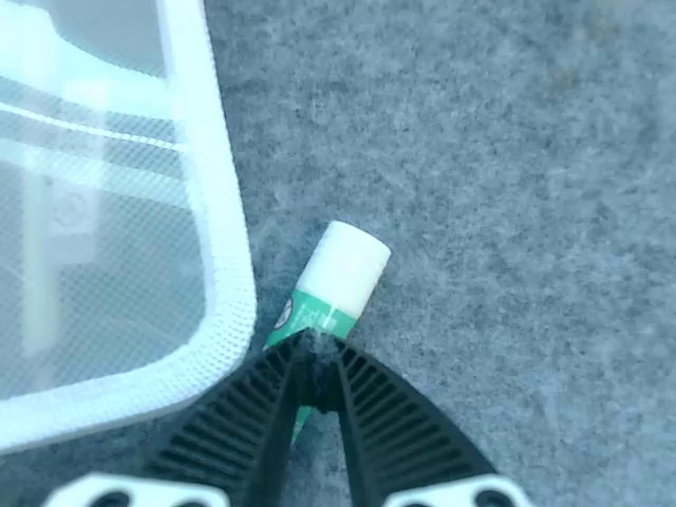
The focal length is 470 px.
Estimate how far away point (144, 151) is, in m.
0.15
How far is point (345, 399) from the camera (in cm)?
9.7
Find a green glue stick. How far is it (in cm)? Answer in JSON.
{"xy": [336, 277], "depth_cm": 12.9}
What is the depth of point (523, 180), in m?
0.15
